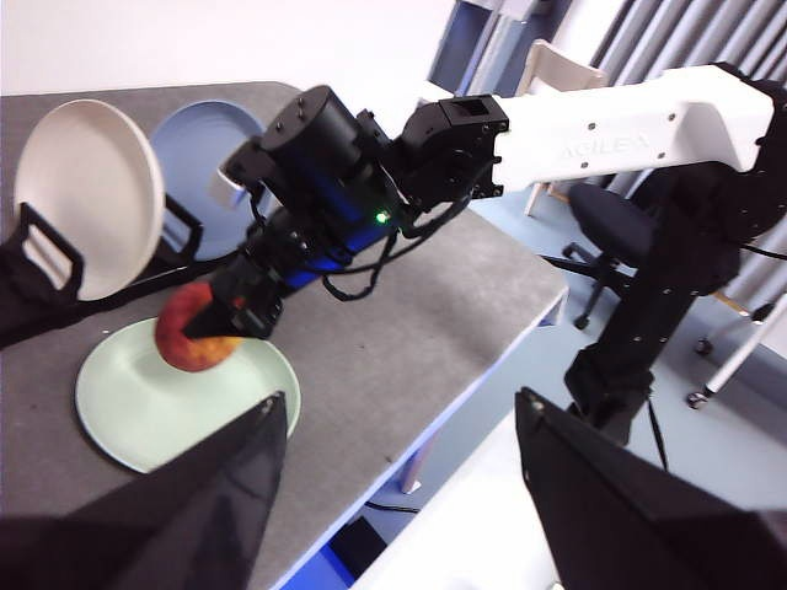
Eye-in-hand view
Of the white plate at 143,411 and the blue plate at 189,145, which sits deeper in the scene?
The blue plate
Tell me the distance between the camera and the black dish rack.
Roughly 55.4 cm
